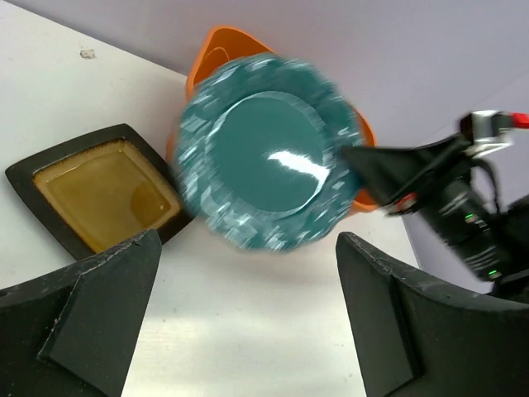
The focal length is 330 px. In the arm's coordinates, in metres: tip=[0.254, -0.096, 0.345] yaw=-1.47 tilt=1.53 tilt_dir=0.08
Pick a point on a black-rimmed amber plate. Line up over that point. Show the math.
Black-rimmed amber plate: pixel (100, 188)
Spot straight below the gripper: (94, 357)
Error right in the image ≈ -0.058 m
Error up in the image ≈ 0.217 m
Image right, in the arm's axes = (cos(yaw), sin(yaw)) = (cos(-1.47), sin(-1.47)) = (0.101, -0.995)
Image up, in the arm's axes = (-sin(yaw), cos(yaw)) = (0.995, 0.101)
Move = error right × image right + error up × image up = -0.058 × (0.101, -0.995) + 0.217 × (0.995, 0.101) = (0.210, 0.080) m
New position = tip + move = (0.254, -0.096) + (0.210, 0.080) = (0.464, -0.016) m
Distance to move = √(0.210² + 0.080²) = 0.225 m
Already lined up (within 0.02 m)? 0.225 ≥ 0.02, so no
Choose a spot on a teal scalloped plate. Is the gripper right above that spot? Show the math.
Teal scalloped plate: pixel (265, 126)
Spot straight below the gripper: (94, 357)
Error right in the image ≈ 0.065 m
Error up in the image ≈ 0.195 m
Image right, in the arm's axes = (cos(yaw), sin(yaw)) = (cos(-1.47), sin(-1.47)) = (0.101, -0.995)
Image up, in the arm's axes = (-sin(yaw), cos(yaw)) = (0.995, 0.101)
Move = error right × image right + error up × image up = 0.065 × (0.101, -0.995) + 0.195 × (0.995, 0.101) = (0.201, -0.045) m
New position = tip + move = (0.254, -0.096) + (0.201, -0.045) = (0.455, -0.141) m
Distance to move = √(0.201² + (-0.045)²) = 0.206 m
Lined up (within 0.02 m)? 0.206 ≥ 0.02, so no
